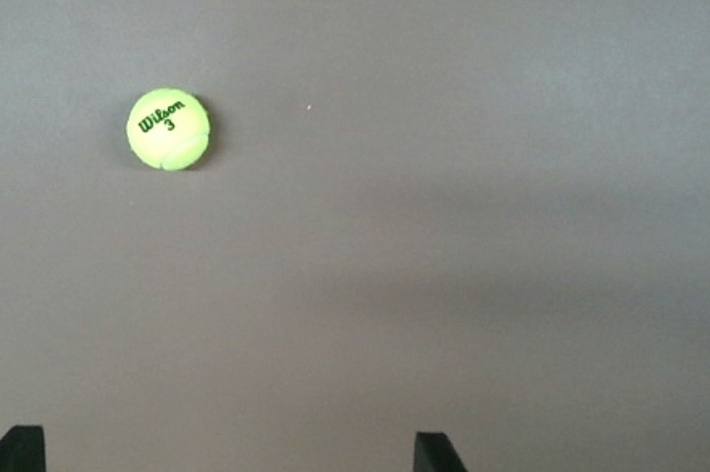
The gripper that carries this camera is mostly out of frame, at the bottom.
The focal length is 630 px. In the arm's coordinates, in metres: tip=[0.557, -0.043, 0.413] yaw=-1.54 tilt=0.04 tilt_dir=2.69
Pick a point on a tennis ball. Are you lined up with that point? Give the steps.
Tennis ball: at (170, 128)
Where the gripper would land: (267, 241)
Offset right in the picture: about -0.076 m
Offset up in the picture: about 0.102 m
Picture right, in the arm's axes = (cos(yaw), sin(yaw)) = (cos(-1.54), sin(-1.54)) = (0.031, -1.000)
Picture up, in the arm's axes = (-sin(yaw), cos(yaw)) = (1.000, 0.031)
Move = offset right * picture right + offset up * picture up = -0.076 * (0.031, -1.000) + 0.102 * (1.000, 0.031) = (0.100, 0.079) m
Goal = tip + move = (0.557, -0.043) + (0.100, 0.079) = (0.657, 0.036) m
Distance to move = sqrt(0.100^2 + 0.079^2) = 0.127 m
Lined up (within 0.02 m)? 0.127 >= 0.02, so no
